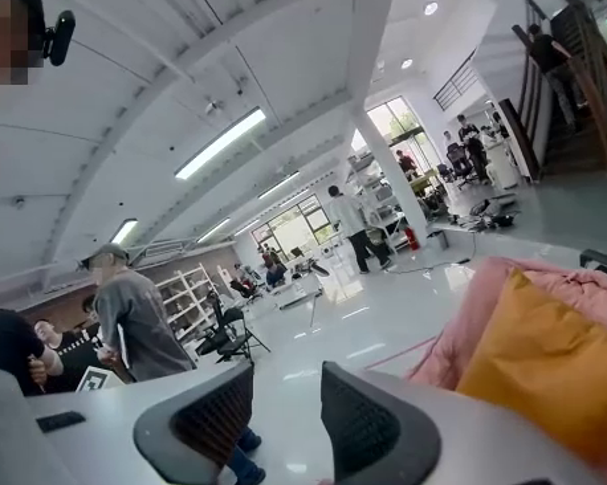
Less than 7 metres between the lens and the point at (191,183)? Write 1 for yes and 0 for no. 1
Less than 0.3 metres between the lens and the point at (135,320)? Write 1 for yes and 0 for no. 0
Less than 5 metres between the lens and the point at (362,321)? Write 1 for yes and 0 for no. 1
Less than 3 metres between the lens and the point at (187,335)? Write 1 for yes and 0 for no. 0
Less than 8.6 metres between the lens and the point at (308,297)? Write 1 for yes and 0 for no. 1
Less than 1 metre between the lens and the point at (370,281)? Write 1 for yes and 0 for no. 0
Need depth of the point at (178,146) from the camera. 2.11 metres.
How far is the point at (308,297) from the point at (362,321)? 1.92 metres.
